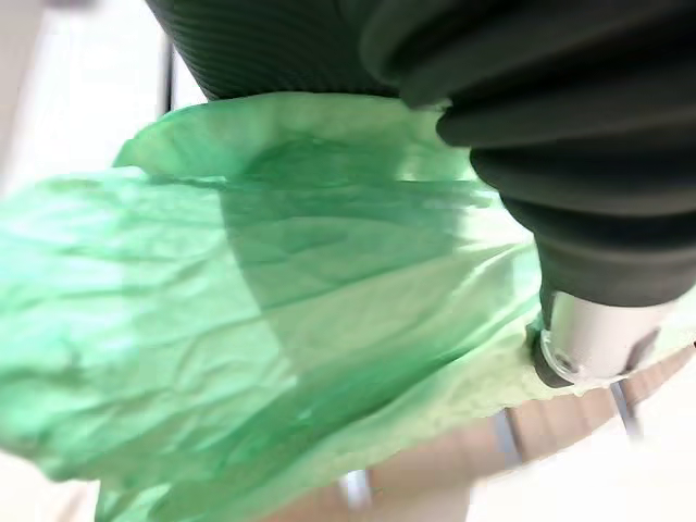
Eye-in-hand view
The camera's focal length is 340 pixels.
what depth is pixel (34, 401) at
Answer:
Roughly 13.7 centimeters from the viewpoint.
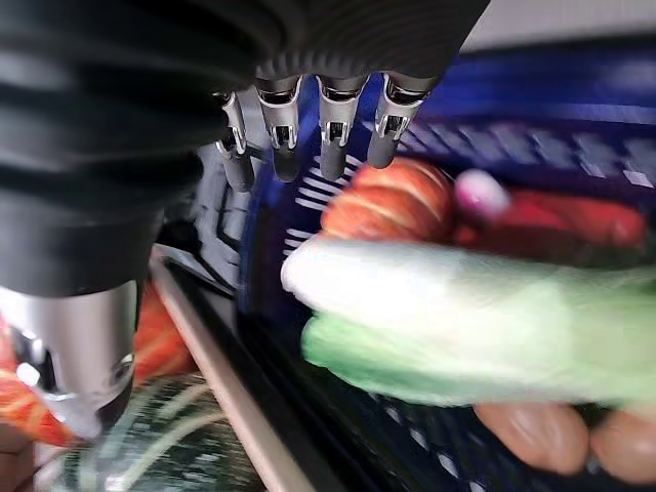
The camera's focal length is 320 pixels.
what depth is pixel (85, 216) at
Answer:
Roughly 5.3 centimeters from the viewpoint.
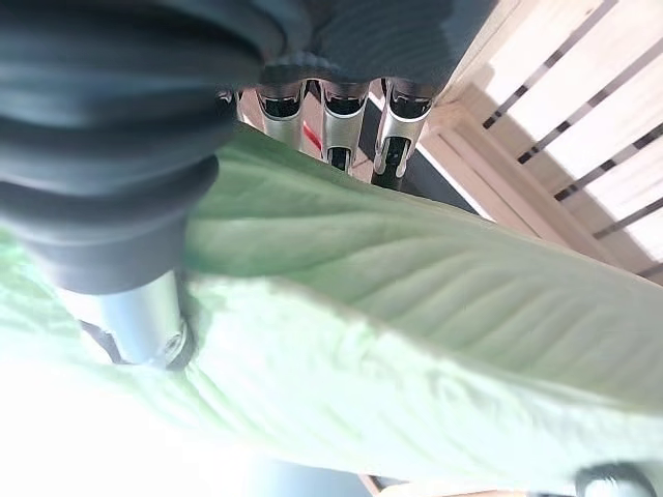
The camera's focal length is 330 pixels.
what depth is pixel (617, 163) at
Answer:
Roughly 44.4 centimeters from the viewpoint.
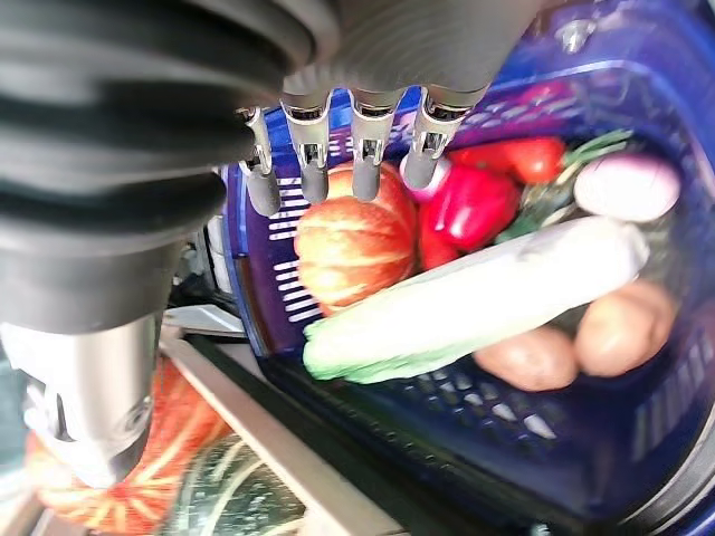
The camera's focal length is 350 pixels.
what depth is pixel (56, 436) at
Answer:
Roughly 7.0 centimeters from the viewpoint.
